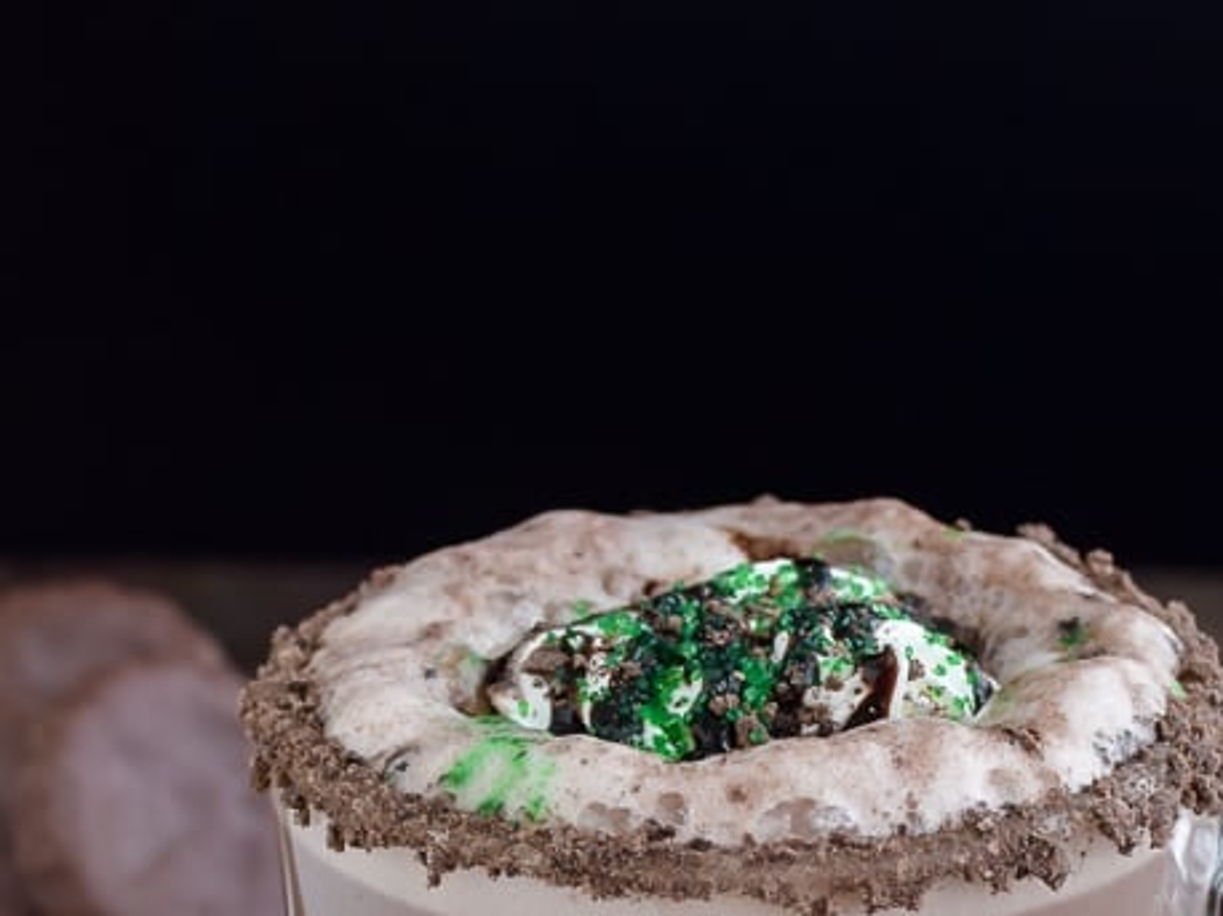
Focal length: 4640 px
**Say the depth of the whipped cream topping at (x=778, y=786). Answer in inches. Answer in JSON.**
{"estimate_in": 16.6}

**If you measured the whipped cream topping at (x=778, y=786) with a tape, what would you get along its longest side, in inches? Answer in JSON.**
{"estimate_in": 3.3}

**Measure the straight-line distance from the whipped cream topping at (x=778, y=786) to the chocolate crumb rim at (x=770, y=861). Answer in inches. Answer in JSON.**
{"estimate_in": 0.3}

